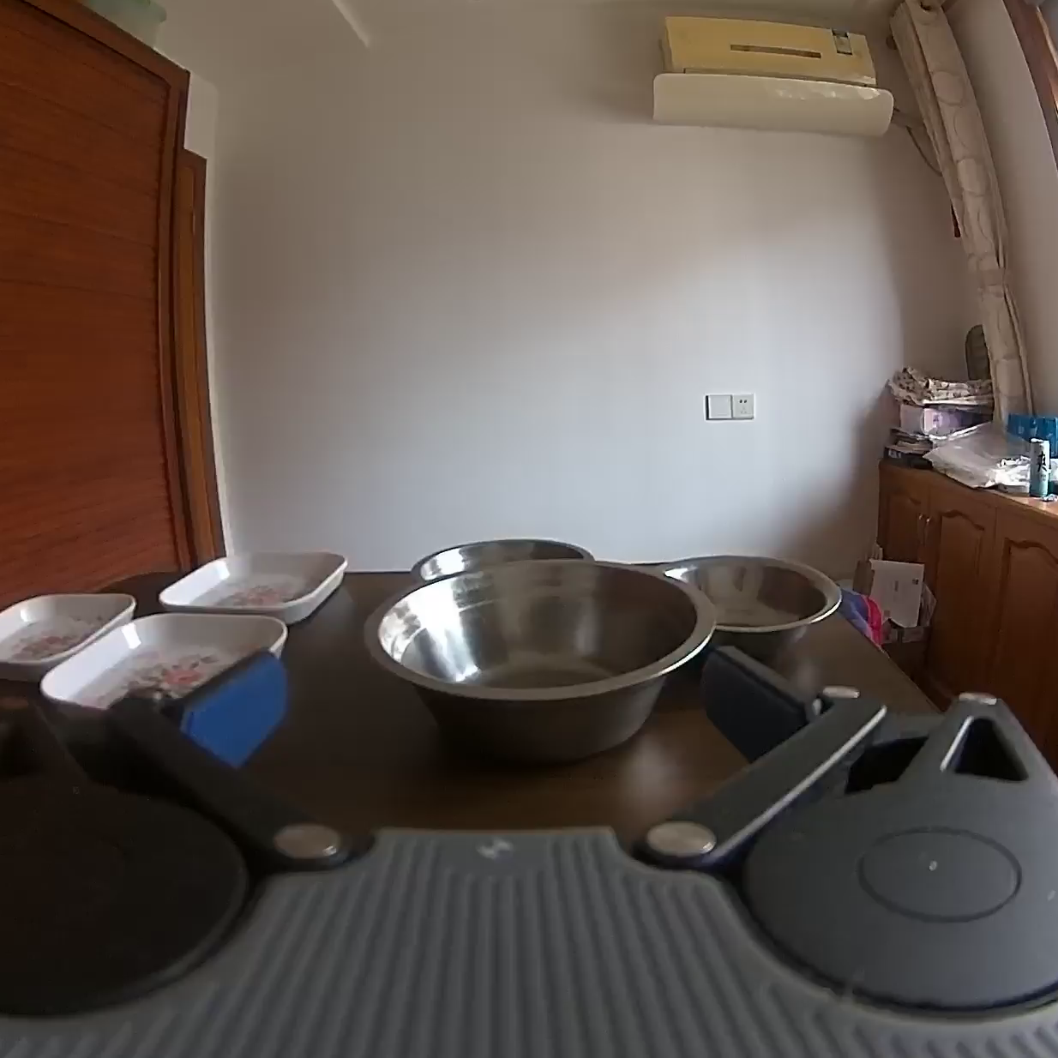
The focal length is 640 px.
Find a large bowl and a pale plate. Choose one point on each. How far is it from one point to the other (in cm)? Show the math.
Large bowl: at (548, 657), depth: about 35.6 cm
Pale plate: at (172, 653), depth: about 38.6 cm
Difference in the image plane: about 25.4 cm
Depth difference = 38.6 - 35.6 = 3.0 cm
Total distance = sqrt(difference in the image plane^2 + depth difference^2) = sqrt(25.4^2 + 3.0^2) = 25.6 cm
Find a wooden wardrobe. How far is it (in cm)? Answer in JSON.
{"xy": [10, 398], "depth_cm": 81.0}
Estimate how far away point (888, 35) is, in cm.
158.7
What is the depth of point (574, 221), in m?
1.989
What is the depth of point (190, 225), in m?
2.050
